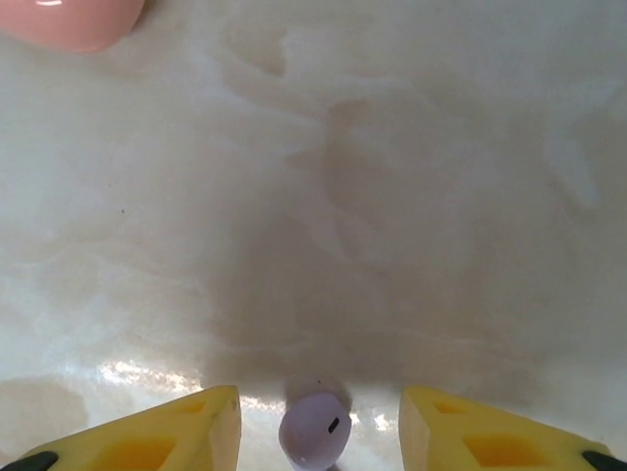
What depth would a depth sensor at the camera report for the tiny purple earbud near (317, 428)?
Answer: 3.6 inches
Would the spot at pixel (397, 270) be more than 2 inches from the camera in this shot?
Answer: yes
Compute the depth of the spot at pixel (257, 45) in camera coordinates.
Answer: 3.5 inches
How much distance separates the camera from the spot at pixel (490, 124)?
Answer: 3.4 inches
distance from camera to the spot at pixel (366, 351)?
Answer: 3.9 inches
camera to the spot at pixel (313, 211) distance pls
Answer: 3.7 inches
